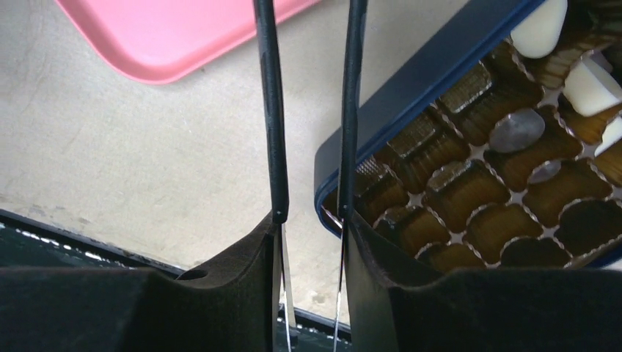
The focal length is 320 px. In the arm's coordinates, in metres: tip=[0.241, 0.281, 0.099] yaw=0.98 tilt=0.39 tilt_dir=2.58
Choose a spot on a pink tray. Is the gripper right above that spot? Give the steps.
Pink tray: pixel (156, 38)
Where the gripper would land: (316, 141)
Error right in the picture ~ -0.096 m
Error up in the picture ~ 0.069 m
Picture right, in the arm's axes = (cos(yaw), sin(yaw)) = (cos(0.98), sin(0.98)) = (0.557, 0.830)
Picture up, in the arm's axes = (-sin(yaw), cos(yaw)) = (-0.830, 0.557)
Move = error right * picture right + error up * picture up = -0.096 * (0.557, 0.830) + 0.069 * (-0.830, 0.557) = (-0.111, -0.041) m
Goal = tip + move = (0.241, 0.281) + (-0.111, -0.041) = (0.130, 0.240) m
Distance to move = sqrt((-0.111)**2 + (-0.041)**2) = 0.118 m
Lined up (within 0.02 m)? 0.118 >= 0.02, so no
